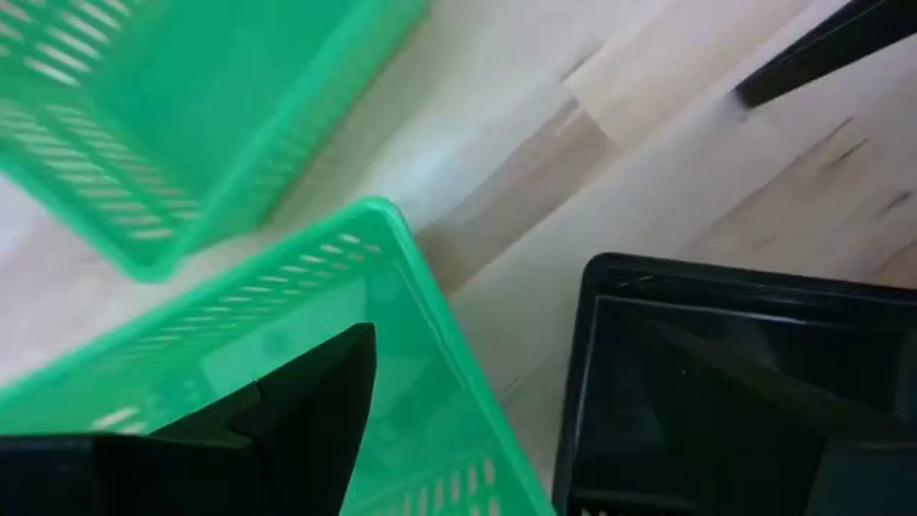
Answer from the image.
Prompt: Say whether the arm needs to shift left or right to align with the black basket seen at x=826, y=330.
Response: right

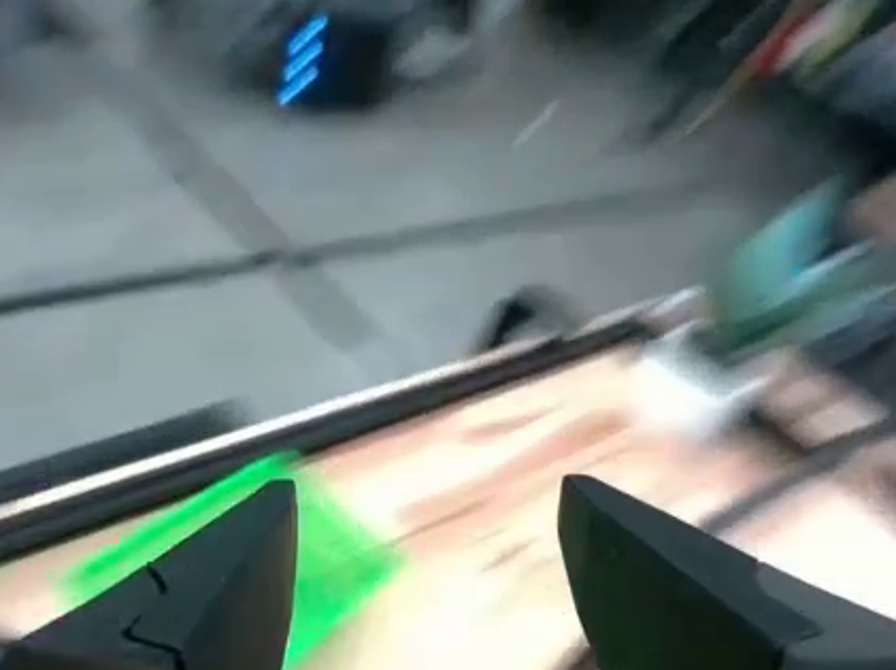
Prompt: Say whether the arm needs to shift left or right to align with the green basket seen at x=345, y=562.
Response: left

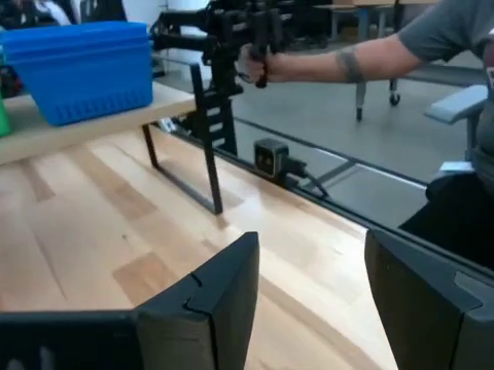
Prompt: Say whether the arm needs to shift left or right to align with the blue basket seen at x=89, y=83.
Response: left

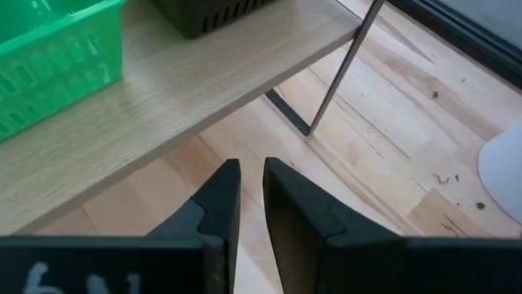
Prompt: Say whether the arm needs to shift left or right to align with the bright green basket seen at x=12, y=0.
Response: left

